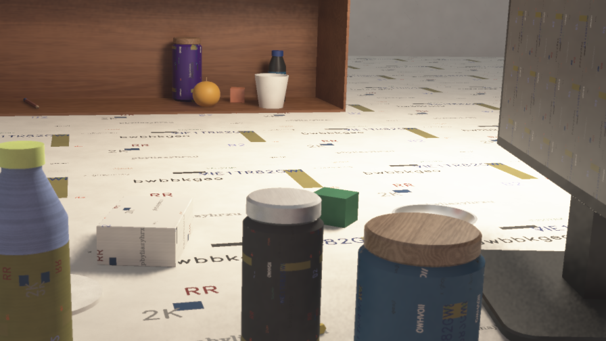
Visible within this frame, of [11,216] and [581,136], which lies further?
[581,136]

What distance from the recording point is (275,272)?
55.4 centimetres

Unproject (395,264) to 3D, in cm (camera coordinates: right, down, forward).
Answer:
(6.0, 6.1, 50.3)

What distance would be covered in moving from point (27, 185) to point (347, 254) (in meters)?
0.404

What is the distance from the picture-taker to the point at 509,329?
24.82 inches

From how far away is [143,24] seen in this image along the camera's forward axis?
189.7 cm

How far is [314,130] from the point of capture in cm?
158.7

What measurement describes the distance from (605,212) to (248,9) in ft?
4.754

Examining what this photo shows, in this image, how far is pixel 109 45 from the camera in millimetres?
1886

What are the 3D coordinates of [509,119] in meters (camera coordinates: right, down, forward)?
(0.239, -0.059, 0.899)

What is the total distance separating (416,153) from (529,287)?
2.215 ft

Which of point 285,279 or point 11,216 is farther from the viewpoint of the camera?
point 285,279

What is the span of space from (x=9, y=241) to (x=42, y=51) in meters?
1.452

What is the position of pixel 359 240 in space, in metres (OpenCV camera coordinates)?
(0.064, 0.079, 0.879)

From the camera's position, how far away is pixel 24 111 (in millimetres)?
1667

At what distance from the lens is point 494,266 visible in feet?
2.543

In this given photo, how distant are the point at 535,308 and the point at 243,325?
263 millimetres

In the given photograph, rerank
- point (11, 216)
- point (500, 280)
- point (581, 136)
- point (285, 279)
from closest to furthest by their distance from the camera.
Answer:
point (11, 216) → point (285, 279) → point (581, 136) → point (500, 280)

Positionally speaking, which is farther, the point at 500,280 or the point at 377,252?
the point at 500,280

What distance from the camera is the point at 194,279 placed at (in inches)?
29.27

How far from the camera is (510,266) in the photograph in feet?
2.555

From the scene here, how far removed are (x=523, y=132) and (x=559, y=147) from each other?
11.2cm

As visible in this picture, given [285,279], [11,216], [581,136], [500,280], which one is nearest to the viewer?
[11,216]
